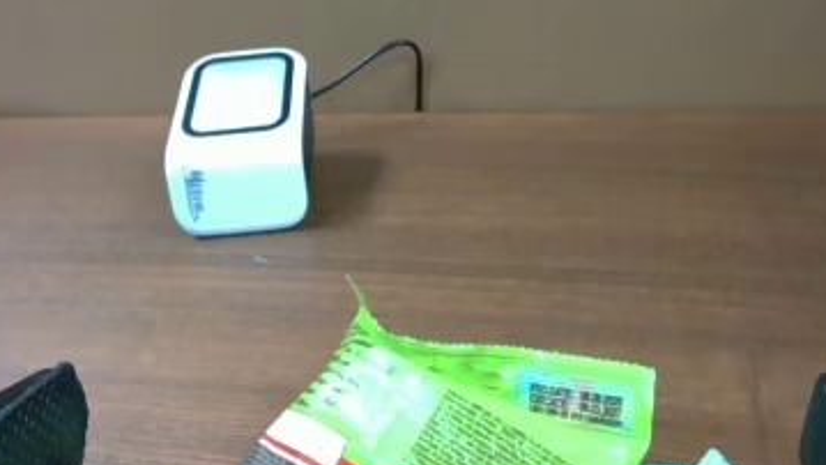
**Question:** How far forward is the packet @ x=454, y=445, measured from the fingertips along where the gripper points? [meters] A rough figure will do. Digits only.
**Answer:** 0.11

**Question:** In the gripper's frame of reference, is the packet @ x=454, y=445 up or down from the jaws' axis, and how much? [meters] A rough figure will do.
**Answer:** 0.13 down

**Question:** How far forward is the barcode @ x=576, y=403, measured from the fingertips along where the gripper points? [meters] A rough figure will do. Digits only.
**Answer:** 0.12

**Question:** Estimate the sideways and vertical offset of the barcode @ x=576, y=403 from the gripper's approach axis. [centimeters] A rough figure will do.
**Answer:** 4 right, then 11 down

